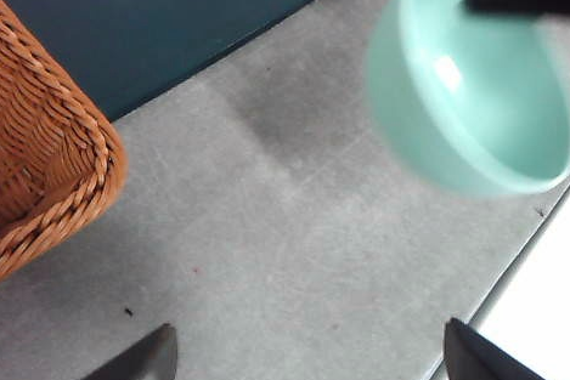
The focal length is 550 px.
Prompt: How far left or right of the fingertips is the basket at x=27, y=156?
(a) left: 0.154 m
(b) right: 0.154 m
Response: (a) left: 0.154 m

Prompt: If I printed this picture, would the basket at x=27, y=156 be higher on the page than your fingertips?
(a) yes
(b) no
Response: (a) yes

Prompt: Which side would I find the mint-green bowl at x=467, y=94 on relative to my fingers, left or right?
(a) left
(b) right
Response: (b) right

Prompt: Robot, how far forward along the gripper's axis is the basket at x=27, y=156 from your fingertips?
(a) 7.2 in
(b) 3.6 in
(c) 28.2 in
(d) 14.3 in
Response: (a) 7.2 in

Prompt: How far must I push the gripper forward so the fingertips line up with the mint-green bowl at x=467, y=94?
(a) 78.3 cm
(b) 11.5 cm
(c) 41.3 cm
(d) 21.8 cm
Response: (d) 21.8 cm

